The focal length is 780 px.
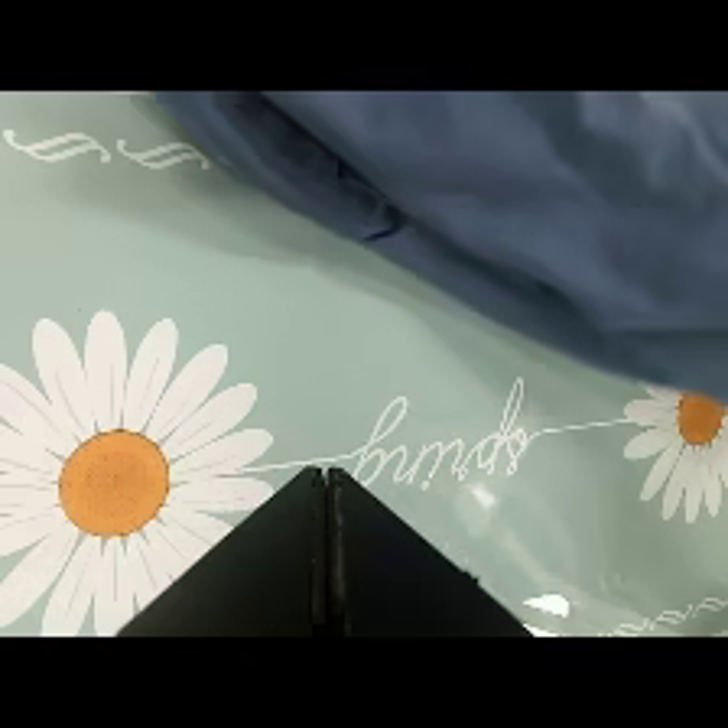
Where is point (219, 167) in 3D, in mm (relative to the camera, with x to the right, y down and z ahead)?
(-43, -76, 282)

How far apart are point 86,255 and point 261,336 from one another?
7.0 centimetres

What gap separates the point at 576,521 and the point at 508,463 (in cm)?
5.6

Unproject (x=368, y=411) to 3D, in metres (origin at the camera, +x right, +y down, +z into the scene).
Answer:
(0.012, 0.014, 0.321)

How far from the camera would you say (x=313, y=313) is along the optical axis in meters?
0.305

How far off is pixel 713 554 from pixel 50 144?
0.397m

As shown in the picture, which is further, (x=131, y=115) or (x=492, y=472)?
(x=492, y=472)

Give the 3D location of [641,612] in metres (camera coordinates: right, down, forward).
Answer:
(0.160, 0.125, 0.414)

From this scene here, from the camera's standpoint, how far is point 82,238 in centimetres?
26.1

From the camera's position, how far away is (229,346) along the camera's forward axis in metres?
0.289

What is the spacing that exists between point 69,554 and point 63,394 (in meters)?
0.055

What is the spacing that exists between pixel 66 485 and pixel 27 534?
2.0 centimetres

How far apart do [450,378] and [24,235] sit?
0.180 m

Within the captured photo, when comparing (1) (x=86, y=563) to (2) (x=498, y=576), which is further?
(2) (x=498, y=576)

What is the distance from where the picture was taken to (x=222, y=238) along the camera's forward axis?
285 millimetres

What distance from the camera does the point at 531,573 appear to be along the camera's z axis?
372mm

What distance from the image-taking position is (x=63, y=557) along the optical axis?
0.873 ft

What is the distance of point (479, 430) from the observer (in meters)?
0.350

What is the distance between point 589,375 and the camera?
0.381 metres

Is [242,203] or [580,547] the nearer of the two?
[242,203]

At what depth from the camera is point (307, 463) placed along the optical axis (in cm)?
30.8
